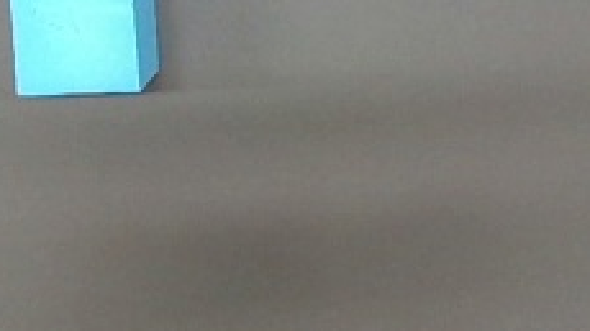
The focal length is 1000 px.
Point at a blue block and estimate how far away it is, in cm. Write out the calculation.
Location: (85, 16)
Endpoints: (13, 33), (154, 26)
Size in pixels = sqrt((154 - 13)^2 + (33 - 26)^2) = 141 px
True size ≈ 6.8 cm
Distance from the camera = focal length * true size / size in pixels = 1000 * 6.8 / 141 = 48.2 cm
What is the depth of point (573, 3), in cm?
53.5
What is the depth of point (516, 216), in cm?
55.6
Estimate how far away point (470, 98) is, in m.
0.544
